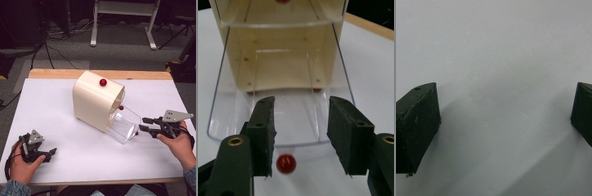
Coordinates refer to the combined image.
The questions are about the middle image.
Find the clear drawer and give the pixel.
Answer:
(277, 122)

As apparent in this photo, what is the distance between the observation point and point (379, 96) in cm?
25.7

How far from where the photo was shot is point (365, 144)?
0.074 meters

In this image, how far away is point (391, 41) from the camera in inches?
14.86

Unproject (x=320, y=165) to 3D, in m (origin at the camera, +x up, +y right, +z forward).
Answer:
(-0.068, 0.025, 0.181)

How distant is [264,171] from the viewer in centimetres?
7.5

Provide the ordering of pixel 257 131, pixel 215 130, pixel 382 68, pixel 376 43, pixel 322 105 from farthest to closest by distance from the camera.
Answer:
pixel 376 43 > pixel 382 68 > pixel 322 105 > pixel 215 130 > pixel 257 131

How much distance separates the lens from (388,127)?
21.9cm

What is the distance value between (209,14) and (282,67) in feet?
1.099

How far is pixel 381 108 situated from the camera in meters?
0.240

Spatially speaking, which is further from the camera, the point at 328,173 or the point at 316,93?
the point at 316,93

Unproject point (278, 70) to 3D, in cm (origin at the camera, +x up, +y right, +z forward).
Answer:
(4.2, -2.7, 27.1)

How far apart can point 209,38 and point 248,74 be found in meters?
0.184

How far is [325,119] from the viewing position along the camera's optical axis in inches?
8.81

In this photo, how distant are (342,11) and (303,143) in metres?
0.141

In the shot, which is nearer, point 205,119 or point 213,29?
point 205,119

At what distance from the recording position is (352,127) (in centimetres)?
7.3

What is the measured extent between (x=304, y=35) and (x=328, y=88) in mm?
122
